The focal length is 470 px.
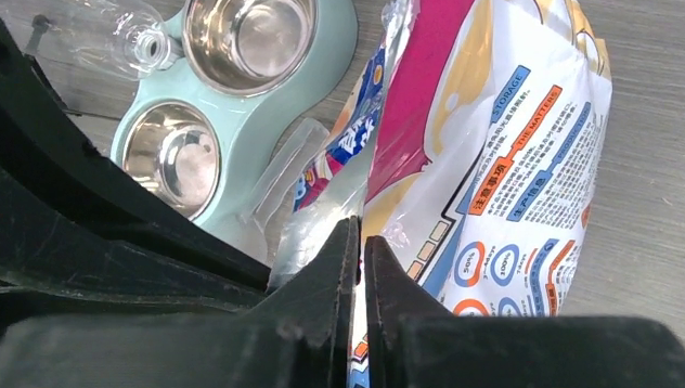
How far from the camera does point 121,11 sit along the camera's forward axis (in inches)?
16.03

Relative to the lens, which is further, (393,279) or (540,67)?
(540,67)

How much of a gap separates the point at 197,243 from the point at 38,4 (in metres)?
0.278

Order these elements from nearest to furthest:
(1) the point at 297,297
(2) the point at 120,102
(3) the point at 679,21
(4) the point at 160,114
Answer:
(1) the point at 297,297, (3) the point at 679,21, (4) the point at 160,114, (2) the point at 120,102

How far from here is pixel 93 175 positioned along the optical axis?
0.125m

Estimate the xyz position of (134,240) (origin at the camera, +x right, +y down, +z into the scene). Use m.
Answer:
(-0.057, 0.013, 0.133)

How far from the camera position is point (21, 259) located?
93mm

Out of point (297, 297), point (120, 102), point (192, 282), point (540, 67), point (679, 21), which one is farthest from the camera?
point (120, 102)

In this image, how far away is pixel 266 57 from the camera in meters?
0.455

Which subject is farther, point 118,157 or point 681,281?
point 118,157

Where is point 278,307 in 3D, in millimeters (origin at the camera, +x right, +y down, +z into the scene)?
(-12, 21, 87)

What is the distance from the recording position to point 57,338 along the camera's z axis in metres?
0.035

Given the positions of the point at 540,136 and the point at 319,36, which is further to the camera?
the point at 319,36

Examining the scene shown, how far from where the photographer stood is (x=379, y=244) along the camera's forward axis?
0.426ft

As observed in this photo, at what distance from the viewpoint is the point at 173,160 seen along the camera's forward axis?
48.2cm

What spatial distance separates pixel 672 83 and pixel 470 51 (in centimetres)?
28.9

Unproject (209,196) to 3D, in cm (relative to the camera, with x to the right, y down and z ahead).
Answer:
(-11.9, 0.2, 43.3)

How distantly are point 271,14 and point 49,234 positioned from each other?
1.291ft

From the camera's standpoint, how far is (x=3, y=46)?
10.7 cm

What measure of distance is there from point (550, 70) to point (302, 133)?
0.911ft

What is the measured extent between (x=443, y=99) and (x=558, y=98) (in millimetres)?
76

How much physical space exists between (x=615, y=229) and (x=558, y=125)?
20.5cm

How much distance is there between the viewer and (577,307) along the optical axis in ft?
1.226
